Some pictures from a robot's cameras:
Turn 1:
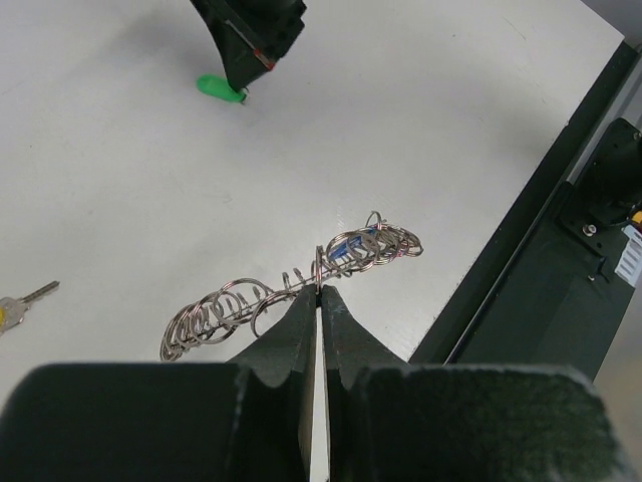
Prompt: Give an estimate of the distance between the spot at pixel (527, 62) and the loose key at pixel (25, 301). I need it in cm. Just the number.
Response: 61.9

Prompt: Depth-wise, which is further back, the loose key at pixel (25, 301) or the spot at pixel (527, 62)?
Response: spot at pixel (527, 62)

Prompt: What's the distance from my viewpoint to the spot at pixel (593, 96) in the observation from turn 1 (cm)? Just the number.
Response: 53.0

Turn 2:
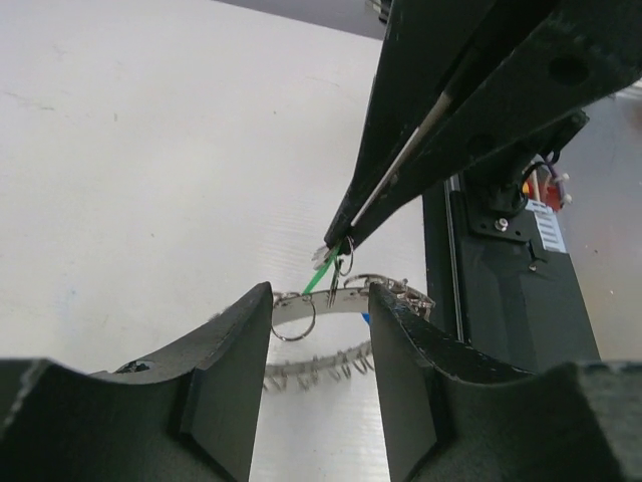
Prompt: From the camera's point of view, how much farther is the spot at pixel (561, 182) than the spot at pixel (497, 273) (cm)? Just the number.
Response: 9.9

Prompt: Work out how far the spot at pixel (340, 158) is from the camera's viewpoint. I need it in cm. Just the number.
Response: 45.4

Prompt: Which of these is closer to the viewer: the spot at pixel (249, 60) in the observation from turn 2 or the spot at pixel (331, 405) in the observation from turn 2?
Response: spot at pixel (331, 405) in the observation from turn 2

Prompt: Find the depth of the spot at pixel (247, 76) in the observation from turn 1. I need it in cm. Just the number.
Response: 36.9

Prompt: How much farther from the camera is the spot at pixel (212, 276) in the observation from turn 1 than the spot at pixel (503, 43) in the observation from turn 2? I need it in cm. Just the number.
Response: 26.1

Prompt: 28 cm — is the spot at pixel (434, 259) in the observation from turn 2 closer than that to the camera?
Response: nope

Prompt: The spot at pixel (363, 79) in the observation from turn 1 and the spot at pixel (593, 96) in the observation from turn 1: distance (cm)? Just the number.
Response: 33.2

